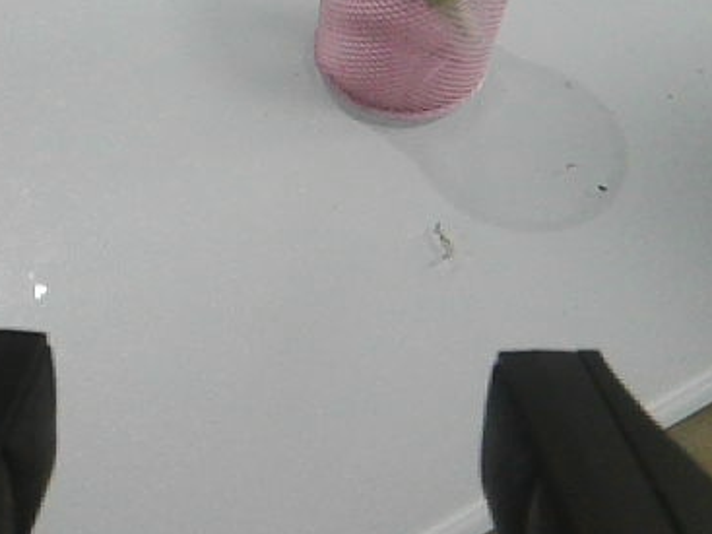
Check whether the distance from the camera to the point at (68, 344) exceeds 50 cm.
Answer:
no
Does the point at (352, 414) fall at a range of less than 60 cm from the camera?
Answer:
yes
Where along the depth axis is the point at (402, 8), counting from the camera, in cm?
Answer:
36.3
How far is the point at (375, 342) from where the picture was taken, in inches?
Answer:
14.6
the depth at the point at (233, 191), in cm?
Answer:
39.8
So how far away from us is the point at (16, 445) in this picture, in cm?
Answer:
9.5
